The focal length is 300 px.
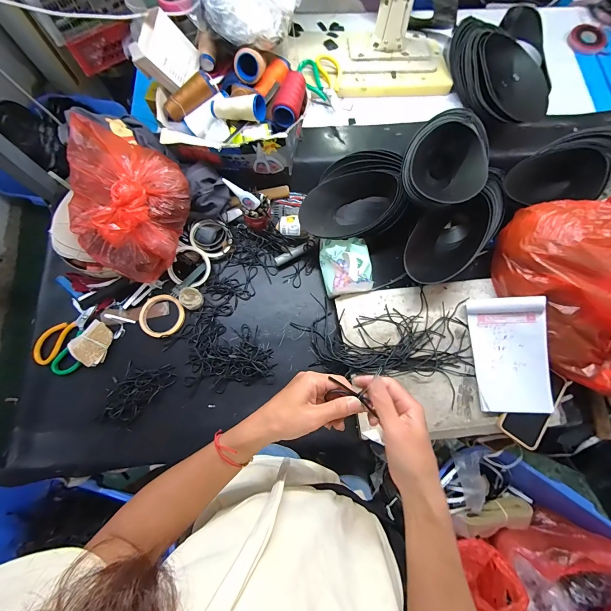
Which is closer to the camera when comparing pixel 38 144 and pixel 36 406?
pixel 36 406

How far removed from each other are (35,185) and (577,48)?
140.2cm

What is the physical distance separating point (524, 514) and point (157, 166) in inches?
43.32

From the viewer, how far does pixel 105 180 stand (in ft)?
1.763

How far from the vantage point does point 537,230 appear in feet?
1.792

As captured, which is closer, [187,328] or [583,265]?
[583,265]

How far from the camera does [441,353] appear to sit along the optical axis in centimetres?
61.4

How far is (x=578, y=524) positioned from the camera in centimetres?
70.7

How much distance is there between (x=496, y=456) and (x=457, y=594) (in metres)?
0.516

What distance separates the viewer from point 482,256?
2.284 feet

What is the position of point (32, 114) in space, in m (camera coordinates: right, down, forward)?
(-1.237, -0.868, 1.339)

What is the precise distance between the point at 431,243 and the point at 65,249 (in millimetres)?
798

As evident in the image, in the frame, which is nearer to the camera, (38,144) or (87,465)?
(87,465)

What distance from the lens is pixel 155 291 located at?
2.185ft

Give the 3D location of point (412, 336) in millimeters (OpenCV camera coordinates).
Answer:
(225, 66, 621)

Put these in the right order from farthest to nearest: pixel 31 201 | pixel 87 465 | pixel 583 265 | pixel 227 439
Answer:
pixel 31 201 > pixel 87 465 > pixel 583 265 > pixel 227 439

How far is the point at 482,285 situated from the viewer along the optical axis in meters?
0.660

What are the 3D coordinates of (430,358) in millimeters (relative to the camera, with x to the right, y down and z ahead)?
(256, 109, 606)

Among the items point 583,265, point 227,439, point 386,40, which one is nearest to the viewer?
point 227,439

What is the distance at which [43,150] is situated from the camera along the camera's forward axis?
1.399m

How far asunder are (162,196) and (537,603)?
1.173 meters

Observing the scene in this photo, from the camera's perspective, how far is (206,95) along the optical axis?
58.7cm

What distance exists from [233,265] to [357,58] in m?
0.598
